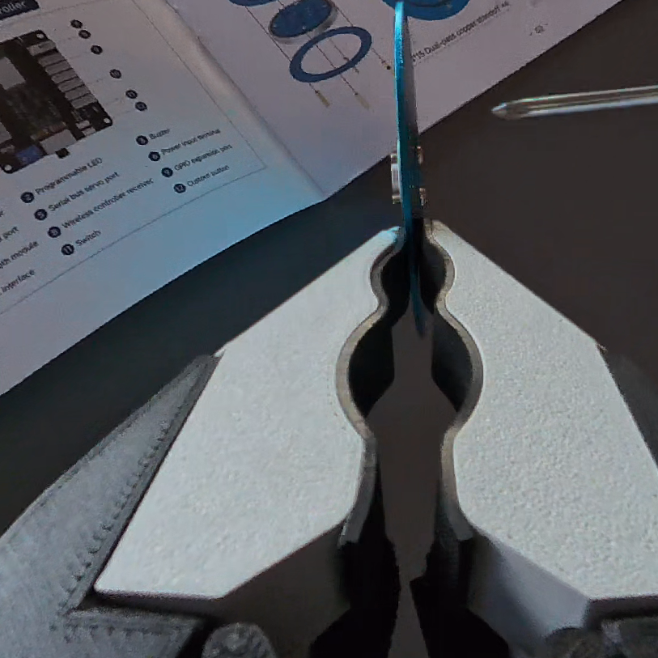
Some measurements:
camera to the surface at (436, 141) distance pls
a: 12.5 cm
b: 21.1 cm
b
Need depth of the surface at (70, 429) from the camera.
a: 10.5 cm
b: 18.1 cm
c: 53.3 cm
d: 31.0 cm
b
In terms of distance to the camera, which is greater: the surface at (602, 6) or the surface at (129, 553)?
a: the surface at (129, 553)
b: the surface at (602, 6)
b
